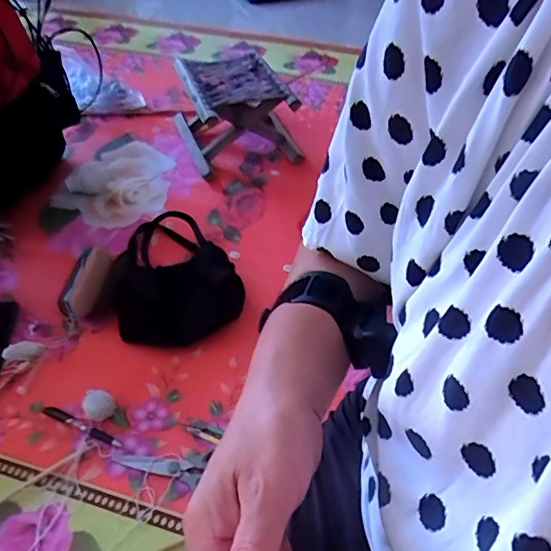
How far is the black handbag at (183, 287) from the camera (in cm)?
95.0
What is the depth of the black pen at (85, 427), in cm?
76.2
